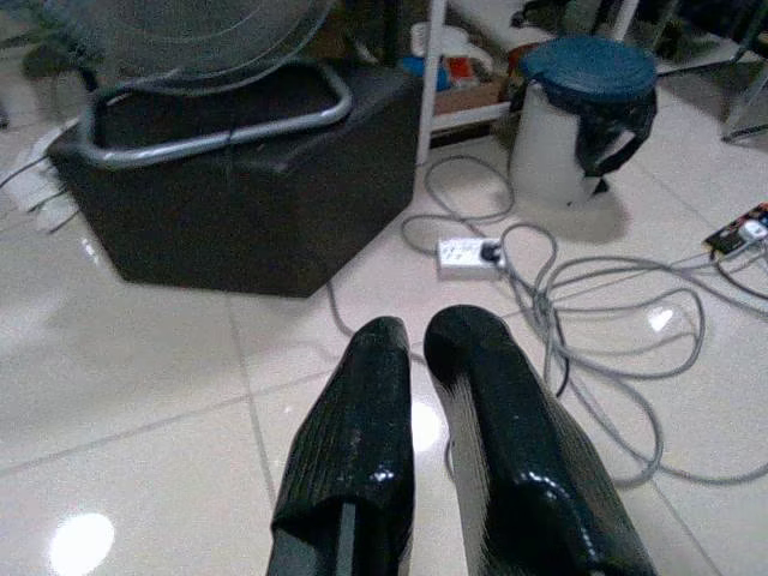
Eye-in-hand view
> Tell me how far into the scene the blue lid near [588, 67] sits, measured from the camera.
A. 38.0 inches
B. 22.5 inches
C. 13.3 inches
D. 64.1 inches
A
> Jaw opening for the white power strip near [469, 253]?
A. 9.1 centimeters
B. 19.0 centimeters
A
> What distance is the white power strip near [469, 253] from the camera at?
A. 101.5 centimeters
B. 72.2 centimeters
A
